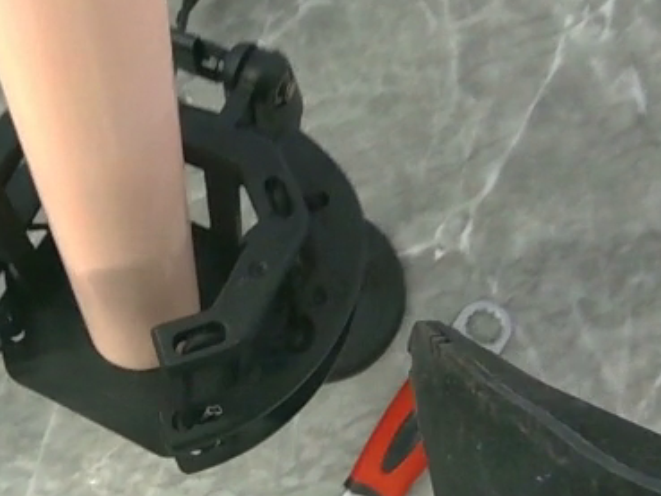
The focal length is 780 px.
> What is the range offset of the spot at pixel (516, 2) behind the spot at pixel (52, 271) (inches)?
13
> Determine whether the spot at pixel (154, 495) or the spot at pixel (172, 314) is closer to the camera.
spot at pixel (172, 314)
> Taking depth into account, what's the distance between the spot at pixel (319, 418) and the spot at pixel (172, 314) (inches)?
11
